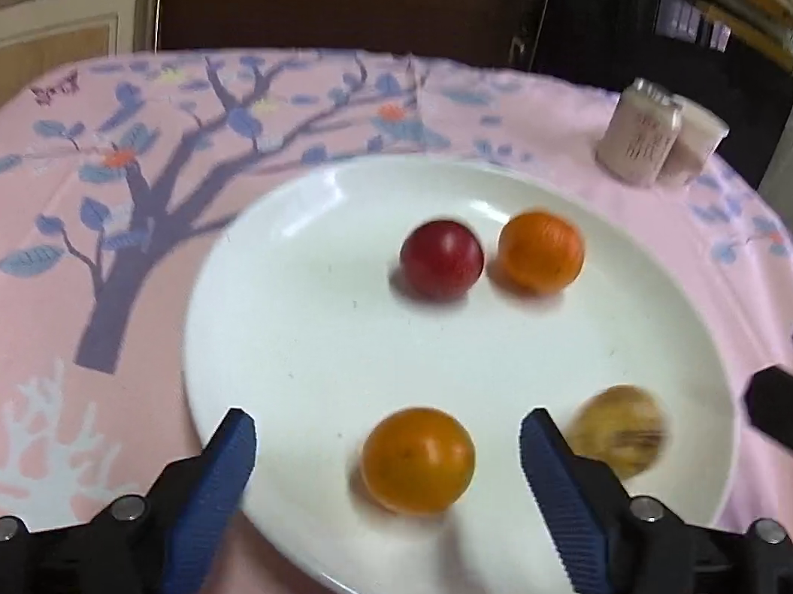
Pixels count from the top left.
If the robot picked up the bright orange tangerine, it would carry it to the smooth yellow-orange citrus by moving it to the left in the frame.
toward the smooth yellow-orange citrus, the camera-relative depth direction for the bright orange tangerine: closer
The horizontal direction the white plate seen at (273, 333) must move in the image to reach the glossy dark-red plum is right.
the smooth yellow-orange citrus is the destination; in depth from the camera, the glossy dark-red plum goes closer
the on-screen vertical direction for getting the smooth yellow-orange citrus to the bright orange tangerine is up
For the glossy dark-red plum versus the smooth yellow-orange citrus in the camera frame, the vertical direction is up.
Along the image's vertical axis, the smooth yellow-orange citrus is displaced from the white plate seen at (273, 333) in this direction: down.
